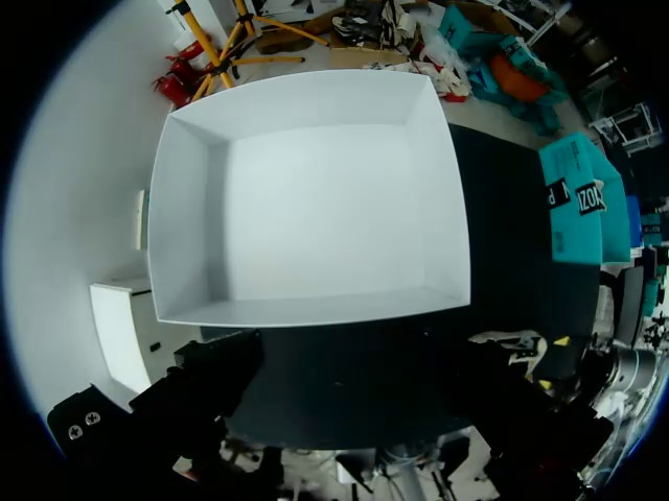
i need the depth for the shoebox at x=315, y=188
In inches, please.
13.4
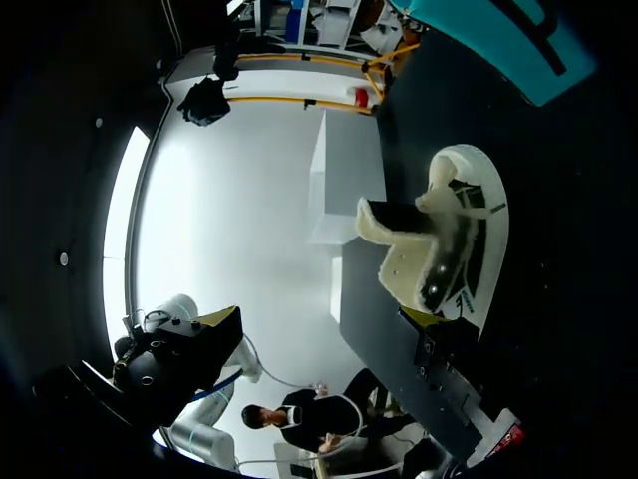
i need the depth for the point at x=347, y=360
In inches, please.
64.8
